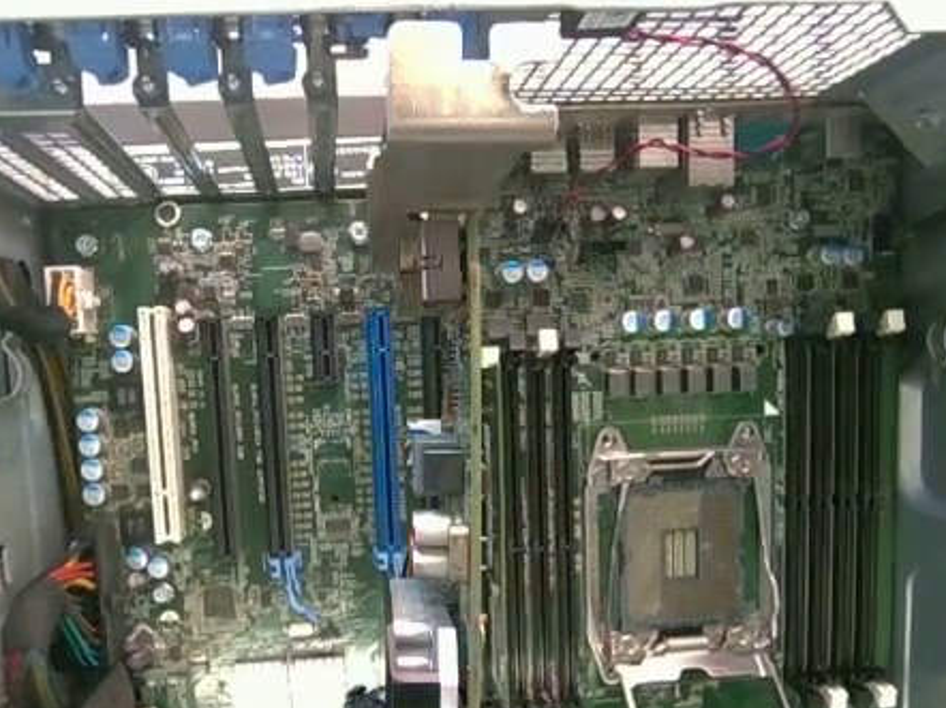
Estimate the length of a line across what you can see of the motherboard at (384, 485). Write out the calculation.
Actual size ≈ 31.6 cm
Edge pixels: (84, 485), (891, 485)
Apparent size = 891 − 84 = 807 px
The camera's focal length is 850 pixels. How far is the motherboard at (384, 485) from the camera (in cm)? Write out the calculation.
Distance from the camera = focal length × actual size ÷ apparent size = 850 × 31.6 ÷ 807 = 33.3 cm
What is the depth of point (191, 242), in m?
0.311
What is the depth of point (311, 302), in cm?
31.6
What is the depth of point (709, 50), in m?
0.236
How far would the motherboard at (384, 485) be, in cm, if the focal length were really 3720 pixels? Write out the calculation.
Distance from the camera = focal length × actual size ÷ apparent size = 3720 × 31.6 ÷ 807 = 145.7 cm
